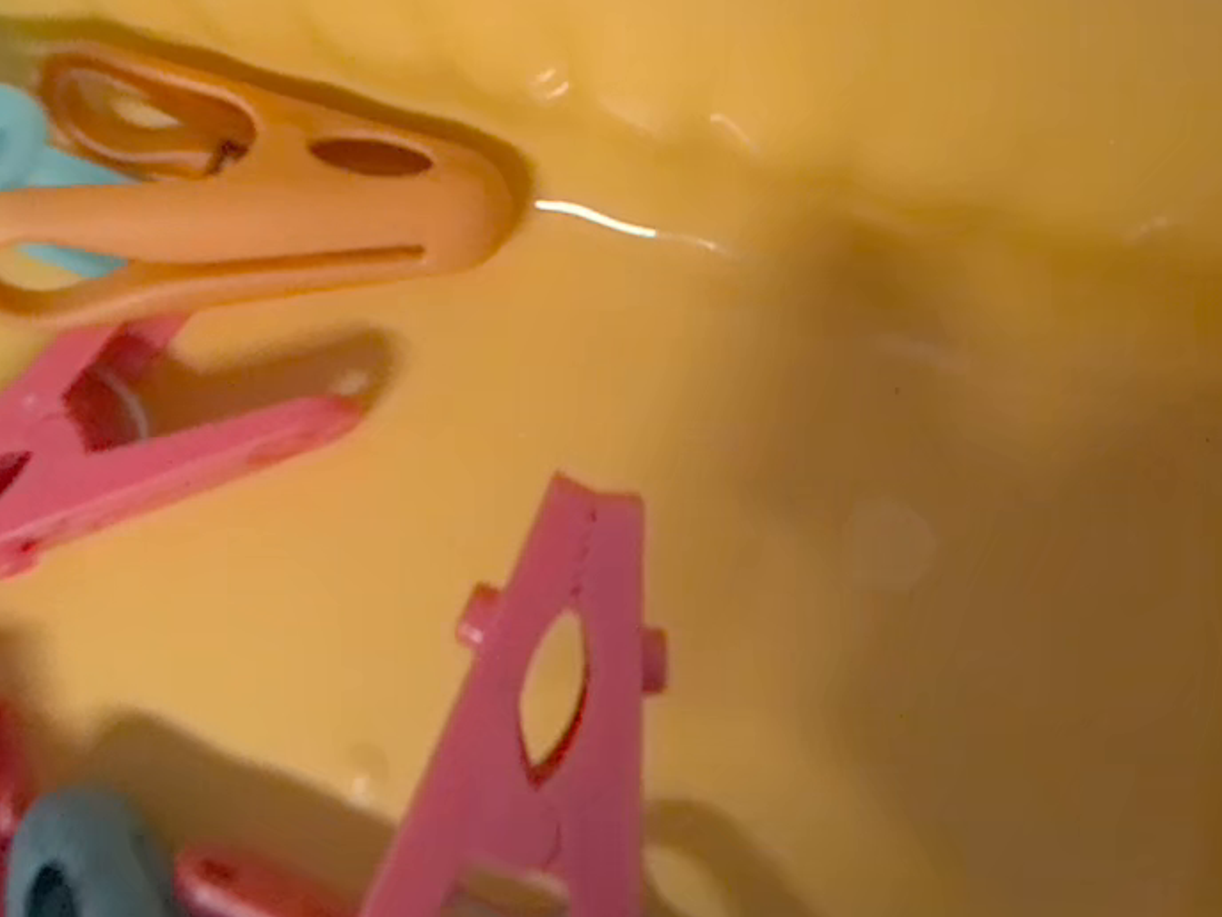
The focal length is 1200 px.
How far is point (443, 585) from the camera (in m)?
0.144
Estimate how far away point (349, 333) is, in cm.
14.9
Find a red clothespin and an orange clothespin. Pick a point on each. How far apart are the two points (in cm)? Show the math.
Red clothespin: pixel (54, 461), depth ≈ 13.6 cm
Orange clothespin: pixel (313, 194), depth ≈ 13.0 cm
Difference across the image ≈ 4.2 cm
Depth difference = 13.6 − 13.0 = 0.6 cm
Straight-line distance = √(difference across the image² + depth difference²) = √(4.2² + 0.6²) = 4.2 cm
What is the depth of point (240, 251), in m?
0.129
